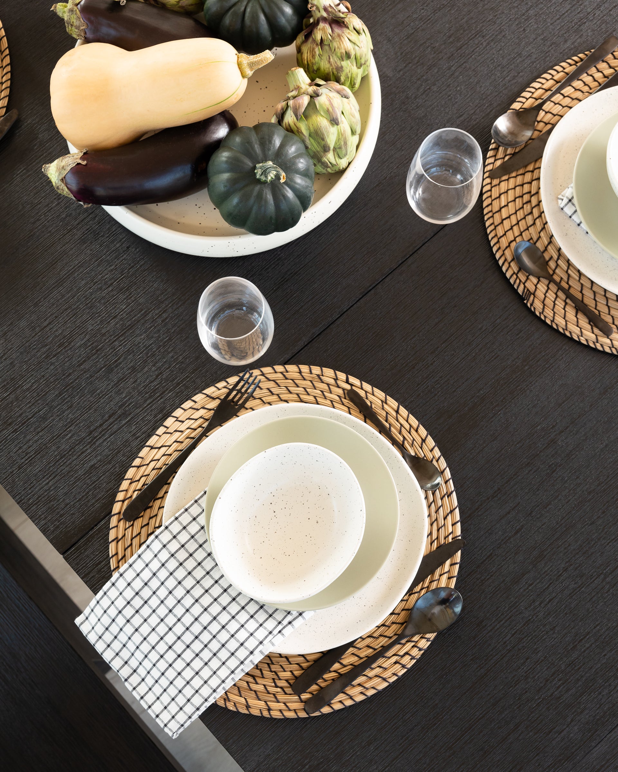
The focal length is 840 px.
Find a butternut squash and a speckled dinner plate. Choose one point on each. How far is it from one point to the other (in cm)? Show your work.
Butternut squash: pixel (145, 89), depth: about 85.2 cm
Speckled dinner plate: pixel (390, 572), depth: about 86.9 cm
Gap across the image: about 55.3 cm
Depth gap = 86.9 - 85.2 = 1.7 cm
Distance = sqrt(gap across the image^2 + depth gap^2) = sqrt(55.3^2 + 1.7^2) = 55.3 cm
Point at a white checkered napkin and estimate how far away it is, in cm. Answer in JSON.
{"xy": [180, 623], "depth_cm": 82.9}
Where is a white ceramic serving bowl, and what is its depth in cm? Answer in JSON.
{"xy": [199, 207], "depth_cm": 93.1}
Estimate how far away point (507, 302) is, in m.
0.98
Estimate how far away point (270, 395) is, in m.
0.93
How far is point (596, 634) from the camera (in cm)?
93.1
